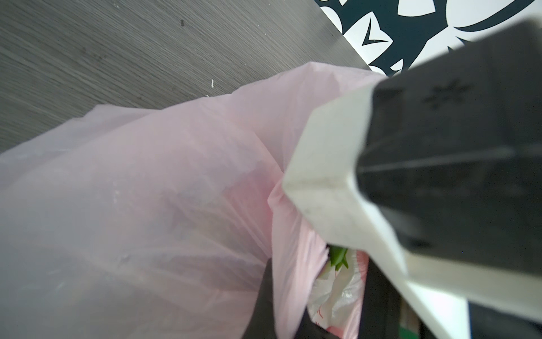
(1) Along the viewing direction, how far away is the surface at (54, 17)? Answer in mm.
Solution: 149 millimeters.
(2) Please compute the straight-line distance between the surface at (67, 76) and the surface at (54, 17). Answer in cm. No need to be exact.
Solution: 5 centimeters.
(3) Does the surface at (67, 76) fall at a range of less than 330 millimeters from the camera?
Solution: Yep.
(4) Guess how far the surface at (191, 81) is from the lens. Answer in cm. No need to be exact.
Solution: 21 centimeters.
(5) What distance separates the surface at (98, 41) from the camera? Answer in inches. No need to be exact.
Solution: 6 inches.
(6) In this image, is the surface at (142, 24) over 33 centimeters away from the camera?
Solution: Nope.
